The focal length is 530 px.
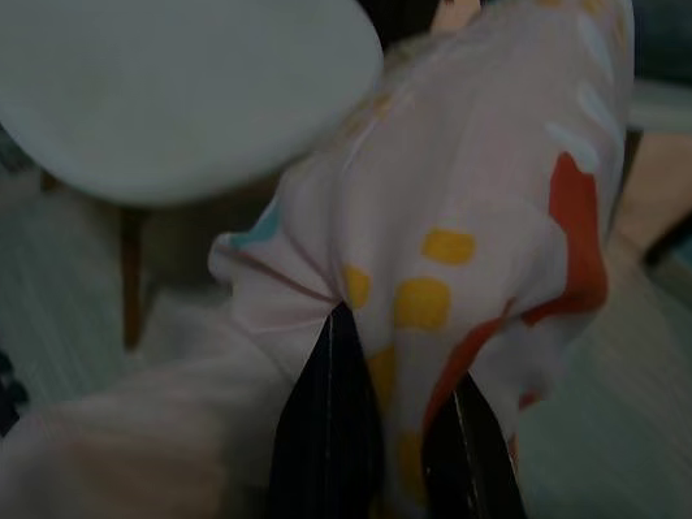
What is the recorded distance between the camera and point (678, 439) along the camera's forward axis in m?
0.921

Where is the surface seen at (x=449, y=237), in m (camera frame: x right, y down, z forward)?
(0.017, -0.004, 0.087)

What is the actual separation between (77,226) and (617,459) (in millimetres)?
1014

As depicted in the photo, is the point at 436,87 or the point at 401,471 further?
the point at 436,87

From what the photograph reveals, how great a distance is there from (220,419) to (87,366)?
816 millimetres

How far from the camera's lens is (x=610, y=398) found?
0.936 m

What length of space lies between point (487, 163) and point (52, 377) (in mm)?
866

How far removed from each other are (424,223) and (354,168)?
0.118 feet

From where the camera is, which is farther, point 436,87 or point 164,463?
point 436,87

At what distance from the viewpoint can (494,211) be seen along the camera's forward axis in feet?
0.311

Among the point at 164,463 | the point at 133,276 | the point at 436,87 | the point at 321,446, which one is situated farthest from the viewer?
the point at 133,276

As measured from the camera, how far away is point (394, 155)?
122 mm

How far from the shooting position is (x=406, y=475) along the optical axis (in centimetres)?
7.3

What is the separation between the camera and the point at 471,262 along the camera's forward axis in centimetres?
8.2

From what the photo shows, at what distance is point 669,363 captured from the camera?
3.324ft

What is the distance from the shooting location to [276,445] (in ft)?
0.232

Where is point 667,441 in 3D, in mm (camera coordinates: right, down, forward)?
(551, 312, 914)

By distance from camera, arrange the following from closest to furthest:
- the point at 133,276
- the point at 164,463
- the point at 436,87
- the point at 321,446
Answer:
the point at 321,446, the point at 164,463, the point at 436,87, the point at 133,276

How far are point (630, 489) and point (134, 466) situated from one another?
969 millimetres

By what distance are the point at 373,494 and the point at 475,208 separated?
0.166 ft

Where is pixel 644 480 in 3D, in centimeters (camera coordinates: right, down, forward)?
(48.7, 36.1, 87.1)

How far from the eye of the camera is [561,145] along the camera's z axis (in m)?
0.127

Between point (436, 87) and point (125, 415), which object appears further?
point (436, 87)
